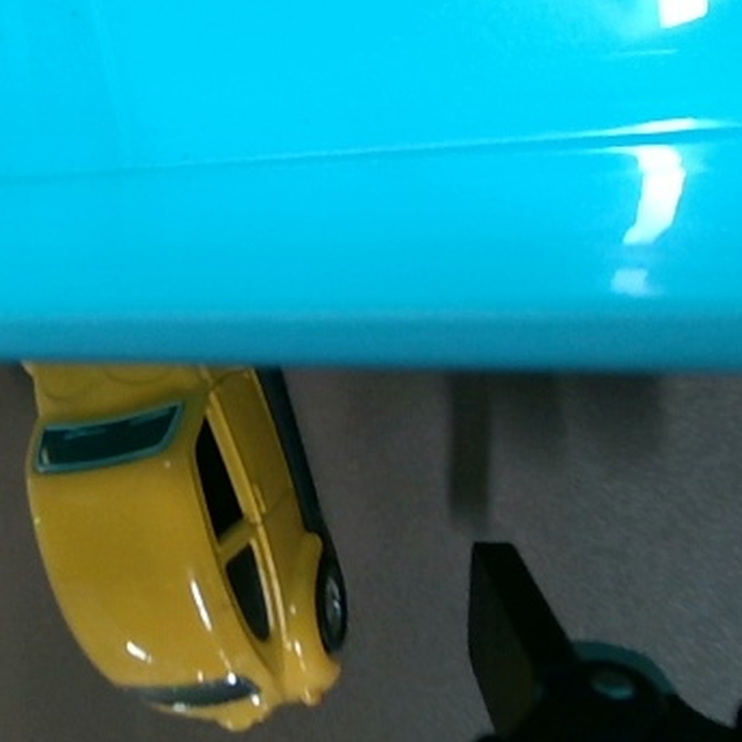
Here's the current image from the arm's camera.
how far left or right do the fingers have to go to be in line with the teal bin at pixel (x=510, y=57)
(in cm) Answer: Right by 5.0 centimetres.
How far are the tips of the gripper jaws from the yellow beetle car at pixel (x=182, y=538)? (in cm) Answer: 2.8 centimetres.
